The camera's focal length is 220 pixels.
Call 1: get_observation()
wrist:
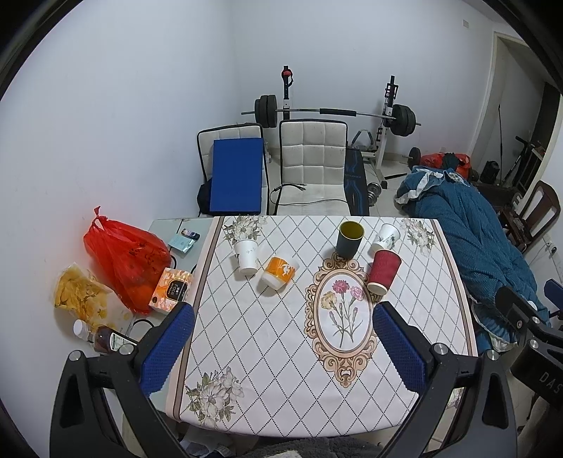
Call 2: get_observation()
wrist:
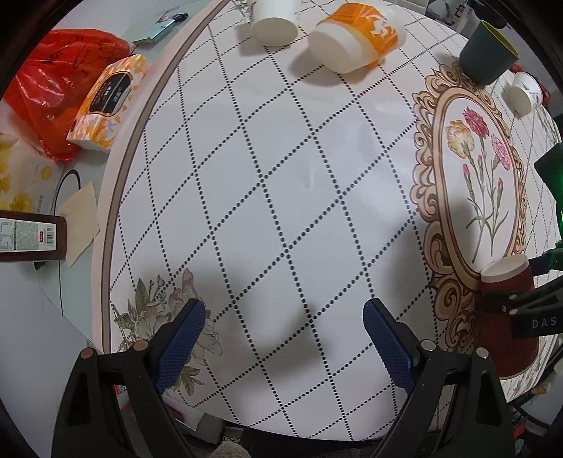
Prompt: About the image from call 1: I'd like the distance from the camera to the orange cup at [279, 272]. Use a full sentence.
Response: From where the picture was taken, the orange cup at [279, 272] is about 0.541 m away.

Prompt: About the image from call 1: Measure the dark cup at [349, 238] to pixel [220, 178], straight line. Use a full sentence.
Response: The vector from the dark cup at [349, 238] to pixel [220, 178] has a length of 0.815 m.

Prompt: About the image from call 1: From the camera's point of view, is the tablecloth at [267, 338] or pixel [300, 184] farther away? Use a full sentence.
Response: In terms of distance to the camera, between pixel [300, 184] and the tablecloth at [267, 338] the larger belongs to pixel [300, 184].

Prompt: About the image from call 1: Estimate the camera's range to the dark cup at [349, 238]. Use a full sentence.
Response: The distance from the camera to the dark cup at [349, 238] comes out to 0.603 m.

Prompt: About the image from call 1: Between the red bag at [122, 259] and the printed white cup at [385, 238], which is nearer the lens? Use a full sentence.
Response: When the printed white cup at [385, 238] and the red bag at [122, 259] are compared by distance to the camera, the closer is the red bag.

